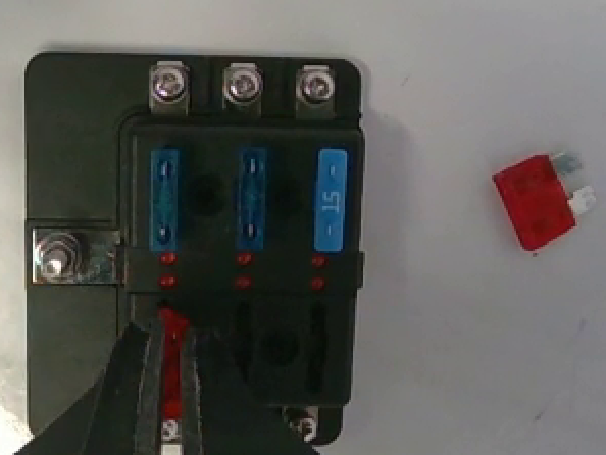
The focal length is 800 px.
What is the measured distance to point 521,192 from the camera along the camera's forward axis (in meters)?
0.184

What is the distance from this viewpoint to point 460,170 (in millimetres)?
184

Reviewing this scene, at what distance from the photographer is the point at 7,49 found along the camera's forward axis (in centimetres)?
16.4

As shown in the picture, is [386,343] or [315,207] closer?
[315,207]

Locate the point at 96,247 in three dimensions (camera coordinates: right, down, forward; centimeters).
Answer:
(-4.4, 0.4, 16.6)

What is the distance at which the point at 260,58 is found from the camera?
0.551 ft

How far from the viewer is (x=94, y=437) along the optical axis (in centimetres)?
8.6

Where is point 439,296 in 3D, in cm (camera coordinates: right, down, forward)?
(3.0, 1.6, 18.7)

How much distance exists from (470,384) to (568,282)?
0.032 m

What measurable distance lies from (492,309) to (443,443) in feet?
0.110

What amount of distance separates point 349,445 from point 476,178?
0.067 meters

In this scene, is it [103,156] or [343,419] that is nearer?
[103,156]

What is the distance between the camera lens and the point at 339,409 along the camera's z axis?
0.564 ft

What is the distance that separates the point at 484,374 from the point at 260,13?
0.315 ft

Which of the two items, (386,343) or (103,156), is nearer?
(103,156)

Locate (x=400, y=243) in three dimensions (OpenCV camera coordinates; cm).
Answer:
(2.1, 0.4, 18.4)

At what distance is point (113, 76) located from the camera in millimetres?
165

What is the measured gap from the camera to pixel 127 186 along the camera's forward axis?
157 mm

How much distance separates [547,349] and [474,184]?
0.140 feet

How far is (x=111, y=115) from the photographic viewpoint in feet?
0.542

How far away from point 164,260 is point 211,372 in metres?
0.046
